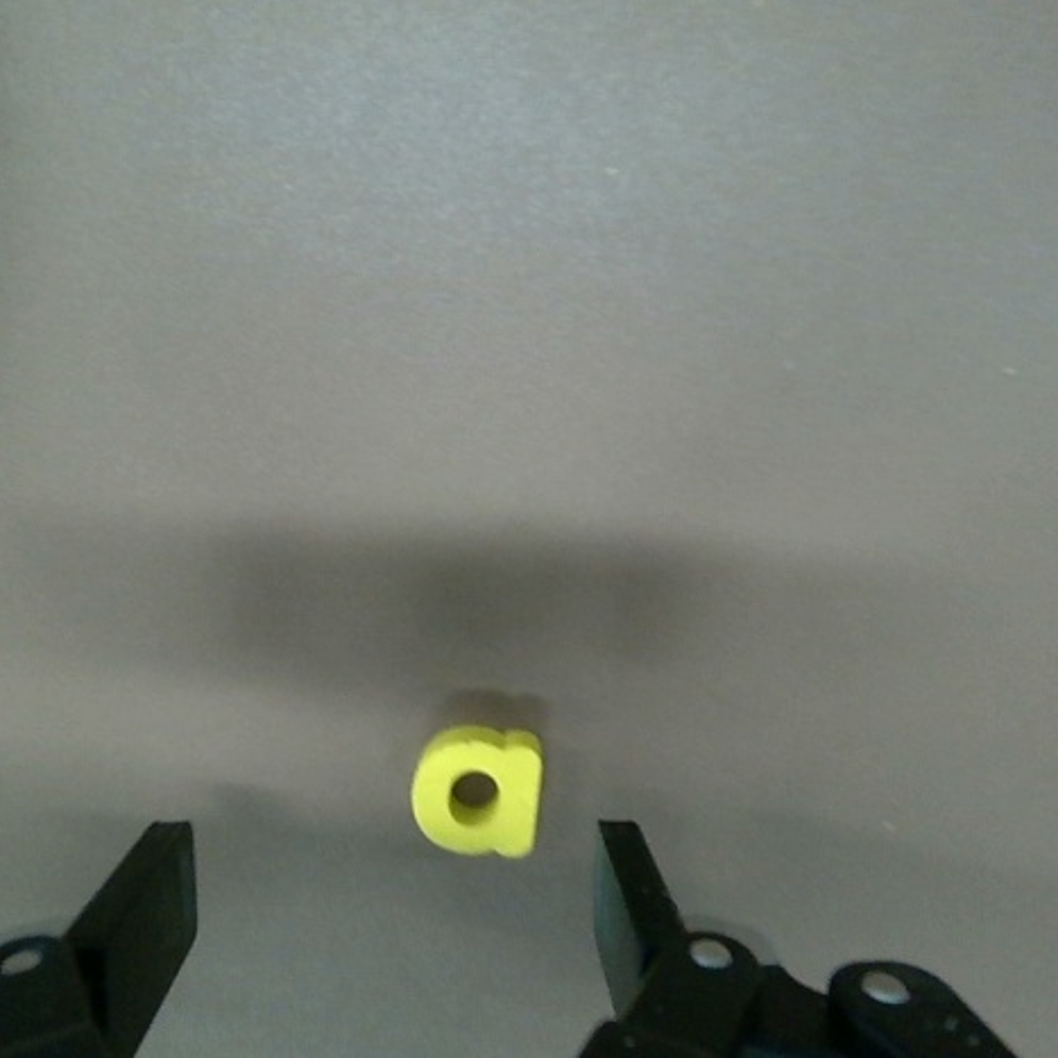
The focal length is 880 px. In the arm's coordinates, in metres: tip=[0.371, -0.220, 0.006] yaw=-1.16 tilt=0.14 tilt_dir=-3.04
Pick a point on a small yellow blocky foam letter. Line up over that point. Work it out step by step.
Small yellow blocky foam letter: at (479, 775)
Where the gripper would land: (402, 803)
Error right in the picture ≈ 0.016 m
Error up in the picture ≈ 0.008 m
Picture right, in the arm's axes = (cos(yaw), sin(yaw)) = (cos(-1.16), sin(-1.16)) = (0.399, -0.917)
Picture up, in the arm's axes = (-sin(yaw), cos(yaw)) = (0.917, 0.399)
Move = error right * picture right + error up * picture up = 0.016 * (0.399, -0.917) + 0.008 * (0.917, 0.399) = (0.014, -0.011) m
New position = tip + move = (0.371, -0.220) + (0.014, -0.011) = (0.385, -0.231) m
Distance to move = sqrt(0.014^2 + (-0.011)^2) = 0.018 m
Already lined up (within 0.02 m)? 0.018 < 0.02, so yes
